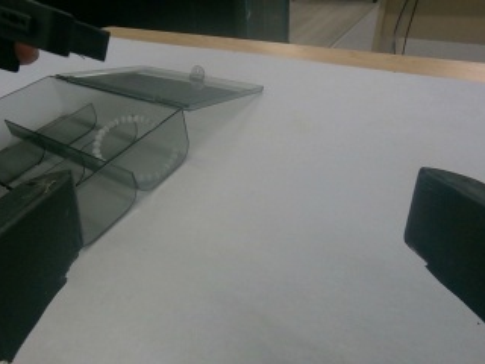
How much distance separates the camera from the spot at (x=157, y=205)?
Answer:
~233 millimetres
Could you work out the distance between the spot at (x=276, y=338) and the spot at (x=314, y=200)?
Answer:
~97 millimetres
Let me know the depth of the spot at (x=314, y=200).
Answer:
~226 millimetres
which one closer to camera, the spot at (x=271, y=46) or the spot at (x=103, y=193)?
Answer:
the spot at (x=103, y=193)
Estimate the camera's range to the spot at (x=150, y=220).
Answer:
~222 millimetres
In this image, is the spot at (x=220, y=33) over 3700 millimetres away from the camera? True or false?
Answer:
false
